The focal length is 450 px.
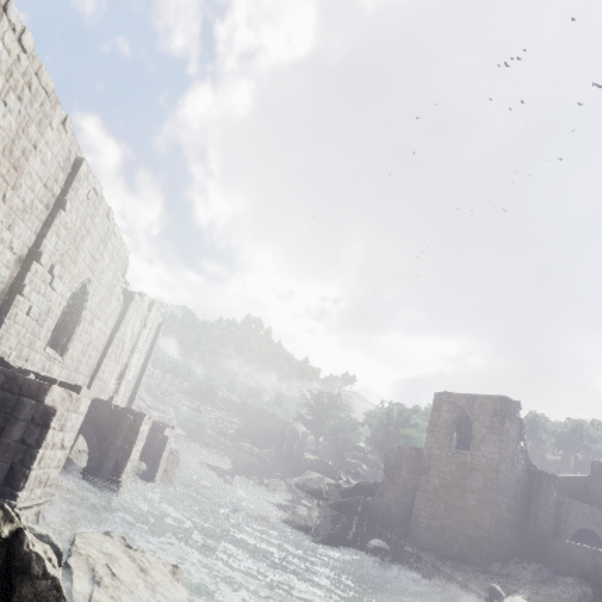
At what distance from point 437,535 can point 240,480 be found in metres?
15.7

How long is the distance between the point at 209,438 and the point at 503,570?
55.9m

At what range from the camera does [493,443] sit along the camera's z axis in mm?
32594

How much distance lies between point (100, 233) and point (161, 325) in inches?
616

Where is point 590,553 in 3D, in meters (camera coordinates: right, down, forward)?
(16.28, 14.44, 27.43)

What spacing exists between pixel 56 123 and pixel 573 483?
42831 mm

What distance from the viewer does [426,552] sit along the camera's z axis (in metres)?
31.8

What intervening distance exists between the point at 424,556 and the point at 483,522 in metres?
4.47

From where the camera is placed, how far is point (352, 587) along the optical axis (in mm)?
24330

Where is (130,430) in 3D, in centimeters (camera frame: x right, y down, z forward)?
(-790, 595, 1987)

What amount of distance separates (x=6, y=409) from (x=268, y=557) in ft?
57.8

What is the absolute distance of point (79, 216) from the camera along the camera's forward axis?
1411 cm

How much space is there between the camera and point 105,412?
19963 millimetres

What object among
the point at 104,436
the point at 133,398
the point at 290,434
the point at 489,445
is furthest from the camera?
the point at 290,434

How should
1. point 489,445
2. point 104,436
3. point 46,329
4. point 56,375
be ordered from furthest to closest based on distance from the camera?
point 489,445 → point 104,436 → point 56,375 → point 46,329

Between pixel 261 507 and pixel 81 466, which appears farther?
pixel 261 507

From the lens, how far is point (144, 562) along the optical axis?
37.2ft

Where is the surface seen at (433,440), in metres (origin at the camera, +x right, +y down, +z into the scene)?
(10.04, 10.86, 36.16)

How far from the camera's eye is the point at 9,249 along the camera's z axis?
11.4m

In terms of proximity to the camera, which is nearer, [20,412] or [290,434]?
[20,412]

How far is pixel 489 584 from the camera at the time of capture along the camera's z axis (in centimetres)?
2678

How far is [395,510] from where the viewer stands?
37429mm
